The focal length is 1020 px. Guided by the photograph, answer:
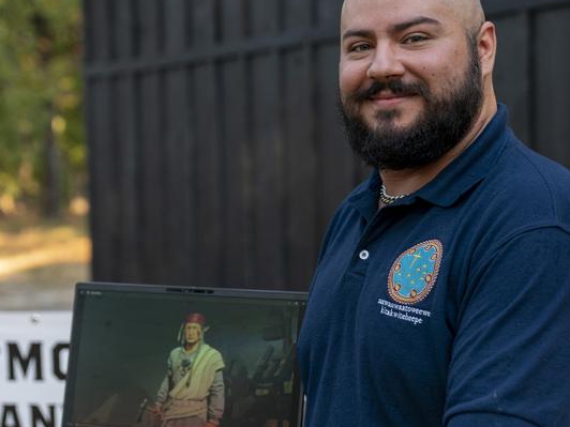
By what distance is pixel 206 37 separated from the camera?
748cm

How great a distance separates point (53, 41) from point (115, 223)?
851 inches

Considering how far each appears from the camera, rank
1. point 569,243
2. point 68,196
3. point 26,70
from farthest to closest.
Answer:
point 68,196
point 26,70
point 569,243

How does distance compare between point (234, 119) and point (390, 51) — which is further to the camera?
point (234, 119)

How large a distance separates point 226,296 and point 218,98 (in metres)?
5.15

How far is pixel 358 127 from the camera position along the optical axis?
1.97m

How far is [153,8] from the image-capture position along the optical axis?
310 inches

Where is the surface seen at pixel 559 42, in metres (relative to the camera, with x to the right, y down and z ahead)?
(1.38, -0.86, 5.22)

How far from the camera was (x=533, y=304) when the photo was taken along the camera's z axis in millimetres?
1545

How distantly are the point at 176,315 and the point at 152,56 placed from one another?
18.7 ft

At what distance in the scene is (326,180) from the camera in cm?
667

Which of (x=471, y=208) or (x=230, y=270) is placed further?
(x=230, y=270)

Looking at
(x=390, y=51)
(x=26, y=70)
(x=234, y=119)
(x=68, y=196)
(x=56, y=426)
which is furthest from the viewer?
(x=68, y=196)

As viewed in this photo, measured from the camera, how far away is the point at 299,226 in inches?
271

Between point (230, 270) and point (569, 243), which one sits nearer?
point (569, 243)

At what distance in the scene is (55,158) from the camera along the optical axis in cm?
3128

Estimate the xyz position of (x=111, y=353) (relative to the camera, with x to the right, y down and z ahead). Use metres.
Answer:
(-0.42, 0.34, 2.44)

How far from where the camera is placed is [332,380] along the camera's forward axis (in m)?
1.93

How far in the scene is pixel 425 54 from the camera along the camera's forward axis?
6.02 ft

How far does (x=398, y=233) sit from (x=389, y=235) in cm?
3

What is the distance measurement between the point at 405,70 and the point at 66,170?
1433 inches

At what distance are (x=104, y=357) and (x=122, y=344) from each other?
66mm

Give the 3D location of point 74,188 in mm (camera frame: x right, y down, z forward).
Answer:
(-9269, -1086, 44888)
